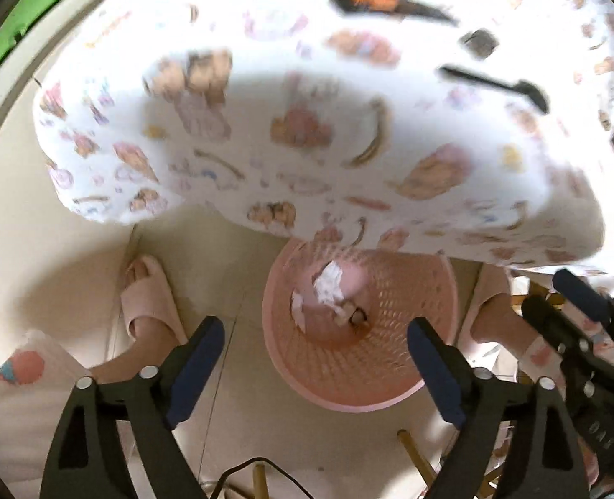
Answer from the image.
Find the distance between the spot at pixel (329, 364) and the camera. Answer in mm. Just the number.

384

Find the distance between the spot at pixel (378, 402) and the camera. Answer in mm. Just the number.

257

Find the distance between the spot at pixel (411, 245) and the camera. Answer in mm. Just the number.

217

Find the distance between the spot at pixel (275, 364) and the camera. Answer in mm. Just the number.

252

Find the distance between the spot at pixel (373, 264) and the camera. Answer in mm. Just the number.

461

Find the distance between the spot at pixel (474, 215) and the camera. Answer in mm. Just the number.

116

